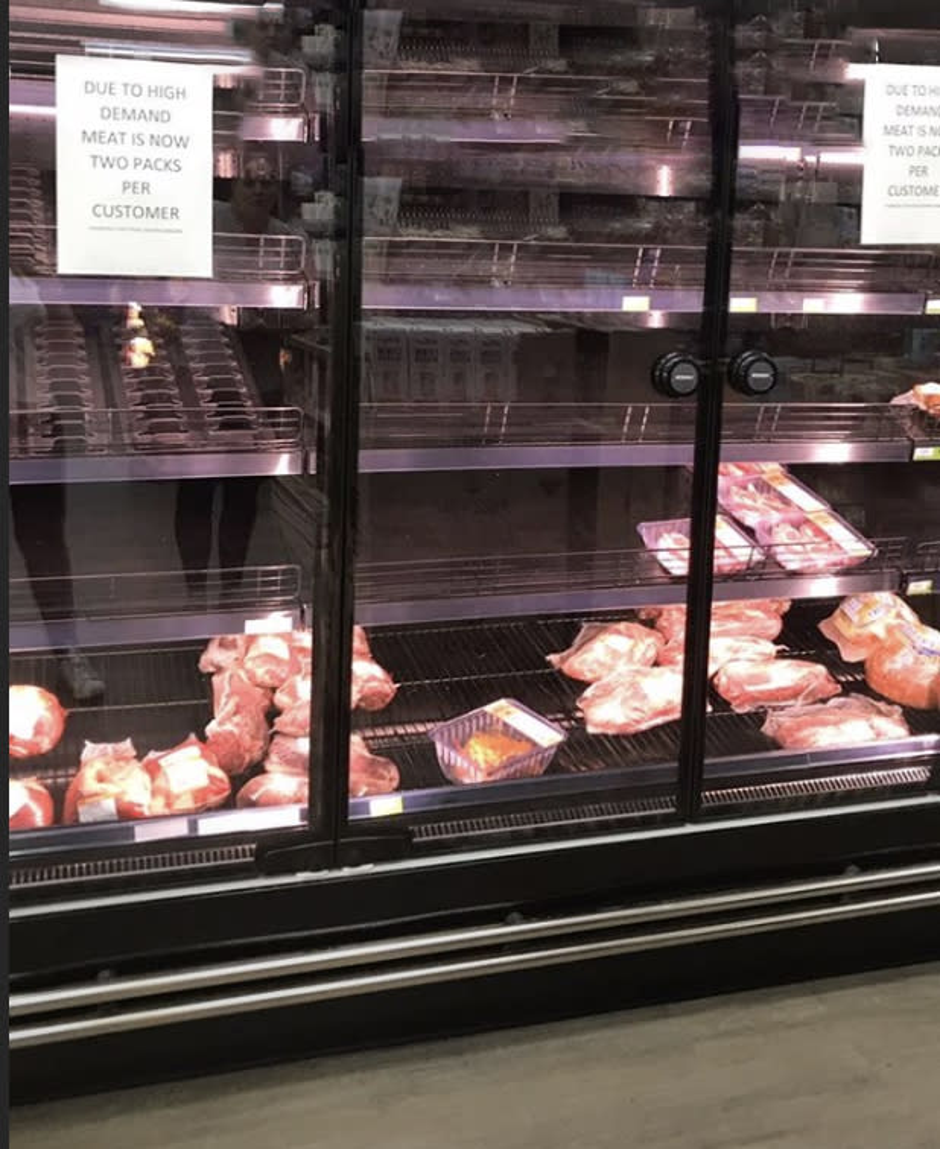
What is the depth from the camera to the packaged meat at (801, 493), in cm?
322.5
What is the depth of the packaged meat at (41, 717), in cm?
256.4
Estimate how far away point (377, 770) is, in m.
2.71
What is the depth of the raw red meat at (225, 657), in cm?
287.5
